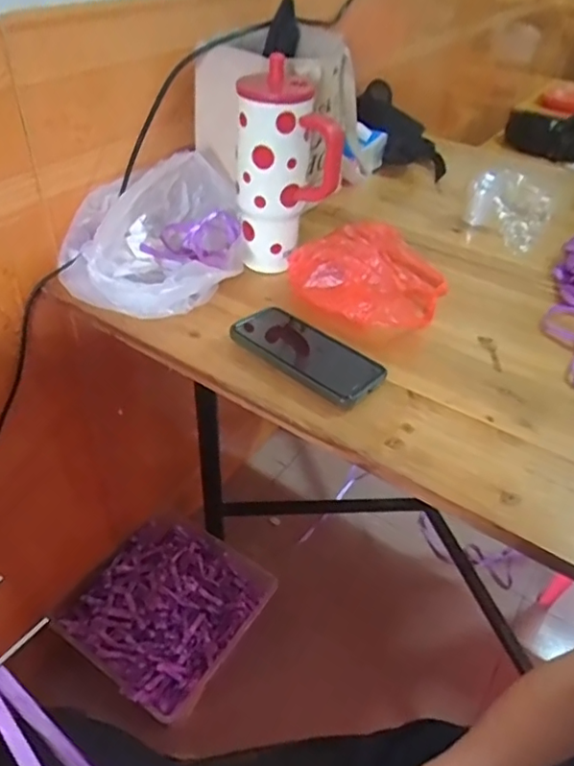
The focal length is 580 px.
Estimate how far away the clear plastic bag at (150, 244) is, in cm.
67.7
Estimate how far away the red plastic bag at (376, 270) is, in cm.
70.6
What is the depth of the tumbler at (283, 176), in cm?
67.2
